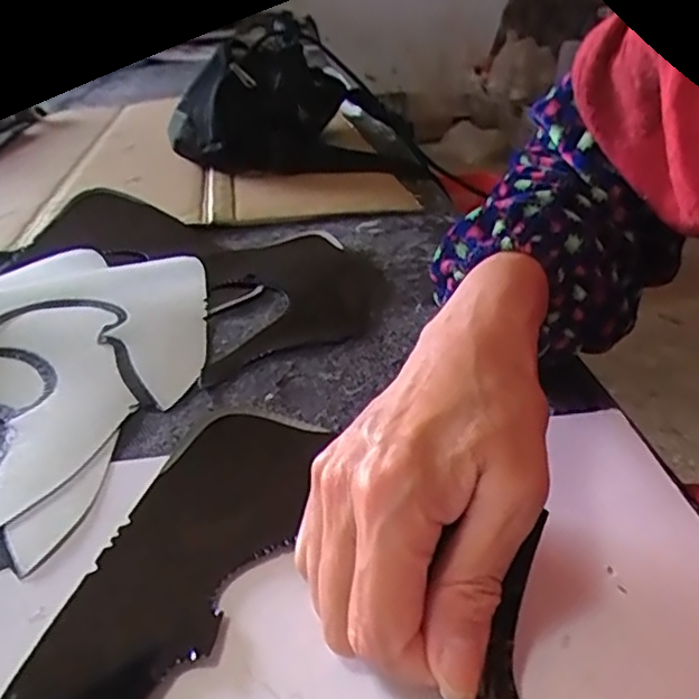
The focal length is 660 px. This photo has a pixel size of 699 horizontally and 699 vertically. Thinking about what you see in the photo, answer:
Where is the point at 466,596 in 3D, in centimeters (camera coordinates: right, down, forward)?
(3.4, 7.1, 19.0)

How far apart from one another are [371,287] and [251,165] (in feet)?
0.957

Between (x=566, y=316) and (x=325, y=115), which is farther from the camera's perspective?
(x=325, y=115)

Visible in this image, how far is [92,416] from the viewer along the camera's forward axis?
0.329 m

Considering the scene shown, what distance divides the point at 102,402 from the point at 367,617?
0.210 m

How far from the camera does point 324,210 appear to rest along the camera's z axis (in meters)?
0.596

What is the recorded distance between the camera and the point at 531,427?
20.4cm

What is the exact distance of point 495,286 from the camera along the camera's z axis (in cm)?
25.3

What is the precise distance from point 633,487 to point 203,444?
0.187 meters

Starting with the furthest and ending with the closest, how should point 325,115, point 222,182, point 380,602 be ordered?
point 325,115
point 222,182
point 380,602

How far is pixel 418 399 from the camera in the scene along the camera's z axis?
214 mm

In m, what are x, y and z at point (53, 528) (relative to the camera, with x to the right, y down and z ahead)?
(-0.120, 0.072, 0.268)

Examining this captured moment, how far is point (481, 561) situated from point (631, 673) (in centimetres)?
6.5

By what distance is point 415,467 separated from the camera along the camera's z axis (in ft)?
0.619

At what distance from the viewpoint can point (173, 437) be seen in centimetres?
32.2

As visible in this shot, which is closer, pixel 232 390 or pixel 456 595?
pixel 456 595

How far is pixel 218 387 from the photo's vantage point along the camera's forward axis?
1.162ft

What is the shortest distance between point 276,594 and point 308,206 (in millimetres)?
424

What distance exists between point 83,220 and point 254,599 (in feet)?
1.639

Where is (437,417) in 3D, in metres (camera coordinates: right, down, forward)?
(0.027, 0.021, 0.202)

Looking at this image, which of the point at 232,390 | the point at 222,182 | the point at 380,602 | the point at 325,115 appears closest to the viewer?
the point at 380,602

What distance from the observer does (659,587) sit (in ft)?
0.758

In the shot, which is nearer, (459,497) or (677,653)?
(459,497)
